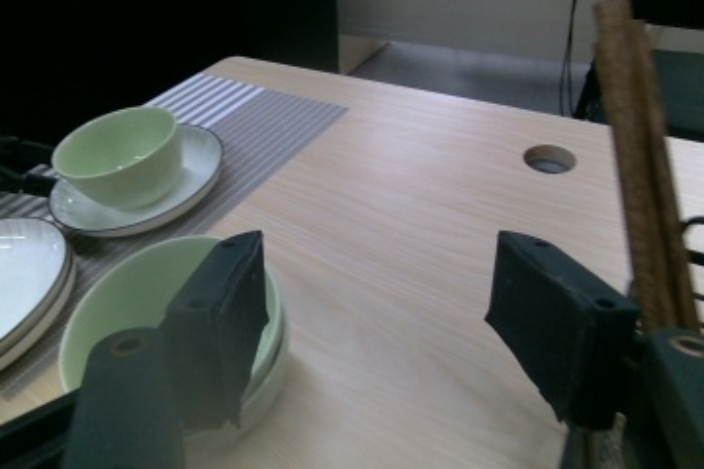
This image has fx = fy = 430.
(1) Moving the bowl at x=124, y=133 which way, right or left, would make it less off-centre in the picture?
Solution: right
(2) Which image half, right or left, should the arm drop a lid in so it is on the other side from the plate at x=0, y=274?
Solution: right
